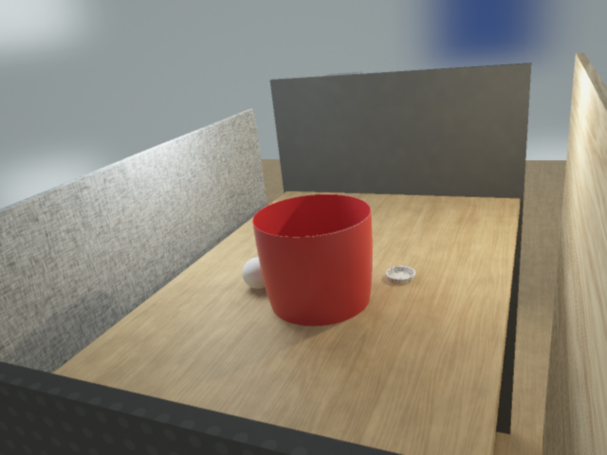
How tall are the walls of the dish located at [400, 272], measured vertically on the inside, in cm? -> 1.2
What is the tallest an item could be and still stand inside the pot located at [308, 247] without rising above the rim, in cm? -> 20.0
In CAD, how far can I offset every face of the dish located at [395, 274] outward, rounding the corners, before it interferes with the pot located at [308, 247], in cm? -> 5.4
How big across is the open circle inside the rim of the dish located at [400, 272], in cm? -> 6.0
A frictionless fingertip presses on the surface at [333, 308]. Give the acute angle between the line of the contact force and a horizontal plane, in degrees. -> 7
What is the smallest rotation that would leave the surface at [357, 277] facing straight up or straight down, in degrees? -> 86
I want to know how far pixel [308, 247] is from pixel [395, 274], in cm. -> 32.9
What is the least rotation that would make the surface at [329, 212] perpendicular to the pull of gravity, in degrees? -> 89
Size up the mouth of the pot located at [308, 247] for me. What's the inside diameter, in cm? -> 24.6
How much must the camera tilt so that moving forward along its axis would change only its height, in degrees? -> 68
